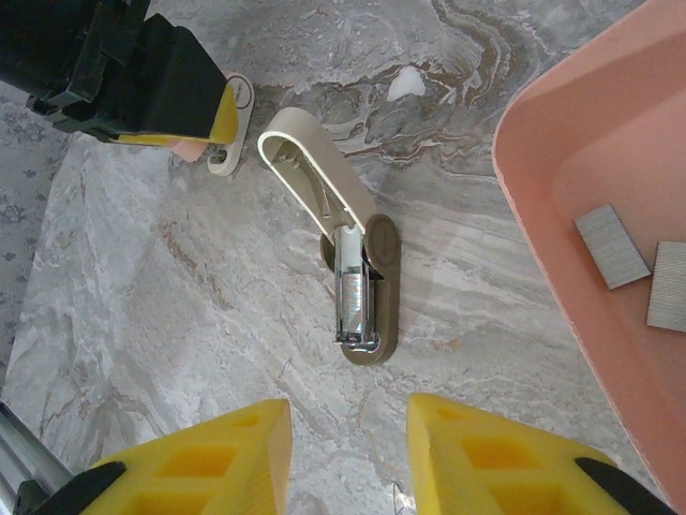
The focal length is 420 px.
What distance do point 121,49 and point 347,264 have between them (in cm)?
14.2

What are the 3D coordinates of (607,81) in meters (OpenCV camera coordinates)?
(0.079, -0.053, 0.125)

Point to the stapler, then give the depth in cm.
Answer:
(322,181), 17.1 cm

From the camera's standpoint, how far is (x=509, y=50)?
0.176 metres

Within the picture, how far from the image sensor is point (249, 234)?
26.3cm

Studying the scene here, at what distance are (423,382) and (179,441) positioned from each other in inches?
4.75

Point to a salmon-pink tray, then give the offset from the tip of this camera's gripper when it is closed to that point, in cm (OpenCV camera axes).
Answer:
(557, 161), offset (7.6, -7.0, 5.7)

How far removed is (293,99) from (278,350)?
0.153m

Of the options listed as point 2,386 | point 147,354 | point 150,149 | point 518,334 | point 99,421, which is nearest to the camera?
point 518,334

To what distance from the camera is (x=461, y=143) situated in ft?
0.599

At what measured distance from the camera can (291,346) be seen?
0.224m

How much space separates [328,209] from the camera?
0.182m

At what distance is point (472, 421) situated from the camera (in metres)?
0.077

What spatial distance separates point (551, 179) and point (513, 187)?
38 millimetres

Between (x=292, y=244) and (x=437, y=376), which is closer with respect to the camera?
(x=437, y=376)

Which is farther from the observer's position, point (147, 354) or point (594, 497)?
point (147, 354)

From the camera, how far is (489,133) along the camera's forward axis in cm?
17.5

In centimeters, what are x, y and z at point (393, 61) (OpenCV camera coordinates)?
(2.5, -10.1, 21.5)

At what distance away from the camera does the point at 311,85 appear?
0.252 metres
